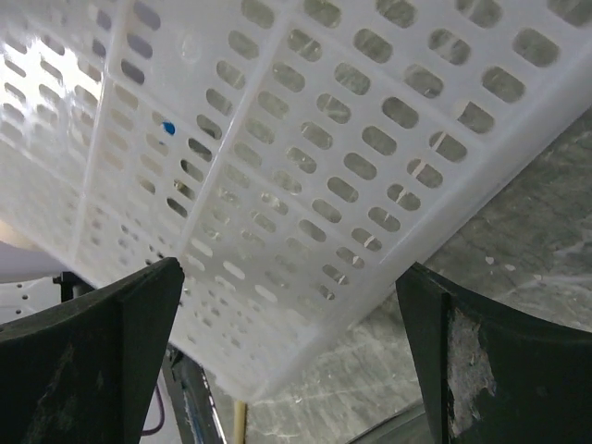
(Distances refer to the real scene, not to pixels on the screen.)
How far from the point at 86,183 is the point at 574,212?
0.247m

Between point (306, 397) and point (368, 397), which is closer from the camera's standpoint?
point (368, 397)

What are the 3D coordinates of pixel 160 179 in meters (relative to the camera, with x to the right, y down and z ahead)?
(-0.055, -0.015, 0.140)

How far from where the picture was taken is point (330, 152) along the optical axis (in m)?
0.110

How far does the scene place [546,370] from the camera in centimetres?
6.2

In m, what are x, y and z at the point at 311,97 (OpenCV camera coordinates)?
(0.002, -0.035, 0.105)

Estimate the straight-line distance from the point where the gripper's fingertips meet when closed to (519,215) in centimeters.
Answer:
12.0

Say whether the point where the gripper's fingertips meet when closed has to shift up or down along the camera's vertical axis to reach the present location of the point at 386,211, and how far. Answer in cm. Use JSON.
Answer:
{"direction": "up", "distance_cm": 1.9}

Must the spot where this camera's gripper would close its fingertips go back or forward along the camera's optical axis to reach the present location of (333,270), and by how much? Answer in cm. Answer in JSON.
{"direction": "back", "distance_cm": 2.0}

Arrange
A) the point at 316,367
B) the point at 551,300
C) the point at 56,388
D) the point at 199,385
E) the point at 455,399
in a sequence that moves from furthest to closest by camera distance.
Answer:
the point at 199,385, the point at 316,367, the point at 551,300, the point at 455,399, the point at 56,388

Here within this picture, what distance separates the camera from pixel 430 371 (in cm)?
11.3

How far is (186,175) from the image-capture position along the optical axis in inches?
5.29

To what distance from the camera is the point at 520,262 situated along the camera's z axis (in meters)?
0.183

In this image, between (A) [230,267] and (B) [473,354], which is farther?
(A) [230,267]

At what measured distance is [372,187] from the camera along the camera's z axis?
0.111 m

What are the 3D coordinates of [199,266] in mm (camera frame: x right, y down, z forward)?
(-44, 20, 153)

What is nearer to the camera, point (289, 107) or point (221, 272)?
point (289, 107)

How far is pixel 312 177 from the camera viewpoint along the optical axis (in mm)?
116

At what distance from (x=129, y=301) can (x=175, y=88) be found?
0.070 metres

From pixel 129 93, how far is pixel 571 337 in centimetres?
14.4

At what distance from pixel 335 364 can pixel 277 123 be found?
0.224m

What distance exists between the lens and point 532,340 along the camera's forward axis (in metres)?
0.065

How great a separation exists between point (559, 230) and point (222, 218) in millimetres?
155

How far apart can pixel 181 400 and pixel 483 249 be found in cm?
46.2

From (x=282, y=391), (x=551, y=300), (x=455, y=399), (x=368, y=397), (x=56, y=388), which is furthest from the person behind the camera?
(x=282, y=391)

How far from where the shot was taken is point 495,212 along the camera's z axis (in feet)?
0.634

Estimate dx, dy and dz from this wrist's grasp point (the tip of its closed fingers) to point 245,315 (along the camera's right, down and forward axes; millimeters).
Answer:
(-22, 25, 8)
